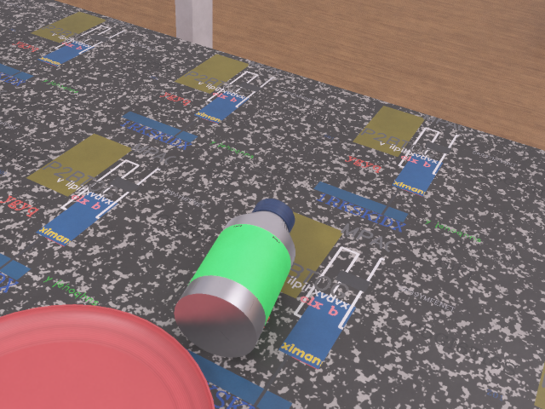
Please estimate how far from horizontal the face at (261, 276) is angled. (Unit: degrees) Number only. 42
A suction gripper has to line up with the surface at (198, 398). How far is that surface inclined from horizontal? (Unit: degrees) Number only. 30
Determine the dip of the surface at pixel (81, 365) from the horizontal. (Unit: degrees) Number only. 0
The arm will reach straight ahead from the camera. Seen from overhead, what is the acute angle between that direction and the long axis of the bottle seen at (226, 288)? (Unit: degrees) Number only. 16
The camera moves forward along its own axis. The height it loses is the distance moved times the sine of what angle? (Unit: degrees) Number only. 39
